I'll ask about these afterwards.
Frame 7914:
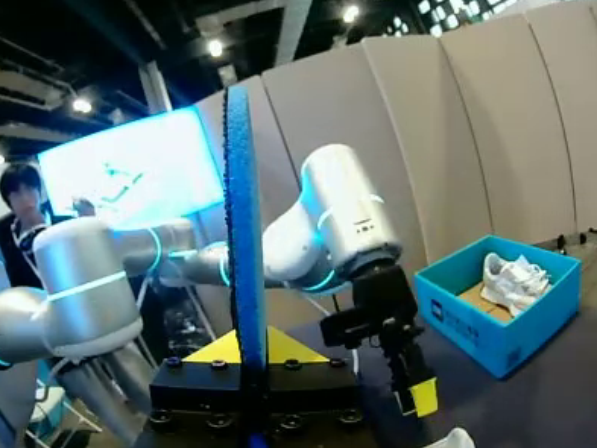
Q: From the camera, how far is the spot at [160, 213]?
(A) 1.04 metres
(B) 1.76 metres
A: B
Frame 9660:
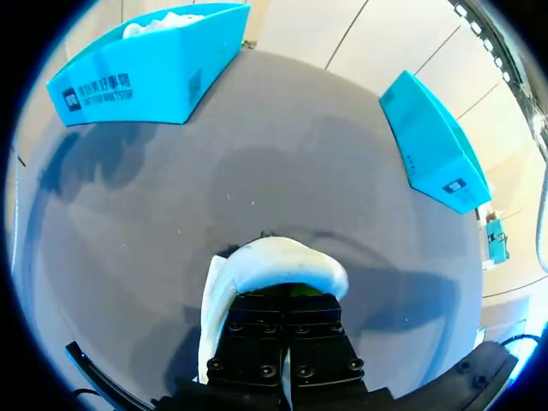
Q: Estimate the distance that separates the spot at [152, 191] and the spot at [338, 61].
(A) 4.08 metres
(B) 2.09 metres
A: B
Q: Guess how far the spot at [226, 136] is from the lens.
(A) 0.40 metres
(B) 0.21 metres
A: B
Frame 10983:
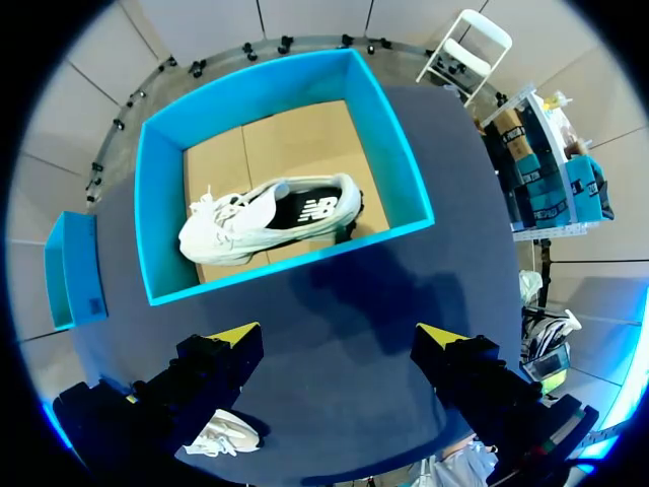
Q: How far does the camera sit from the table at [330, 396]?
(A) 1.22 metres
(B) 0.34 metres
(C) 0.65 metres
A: B
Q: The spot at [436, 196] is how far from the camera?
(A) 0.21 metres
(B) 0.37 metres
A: B
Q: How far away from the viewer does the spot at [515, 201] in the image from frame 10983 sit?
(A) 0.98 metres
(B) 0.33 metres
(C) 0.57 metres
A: A
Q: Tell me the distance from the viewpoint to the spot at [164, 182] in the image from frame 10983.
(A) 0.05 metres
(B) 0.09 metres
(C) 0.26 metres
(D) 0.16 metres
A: C
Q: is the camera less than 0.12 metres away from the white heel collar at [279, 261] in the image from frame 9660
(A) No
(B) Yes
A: B
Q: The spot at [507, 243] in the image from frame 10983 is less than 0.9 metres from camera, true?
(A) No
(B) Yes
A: B
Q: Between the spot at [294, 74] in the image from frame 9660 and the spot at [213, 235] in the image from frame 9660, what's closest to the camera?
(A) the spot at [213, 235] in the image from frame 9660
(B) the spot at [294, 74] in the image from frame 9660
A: A
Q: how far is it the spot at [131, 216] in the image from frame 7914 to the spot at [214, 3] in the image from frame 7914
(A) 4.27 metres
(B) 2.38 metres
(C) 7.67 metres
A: A
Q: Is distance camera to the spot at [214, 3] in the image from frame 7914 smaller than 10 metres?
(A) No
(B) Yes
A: B
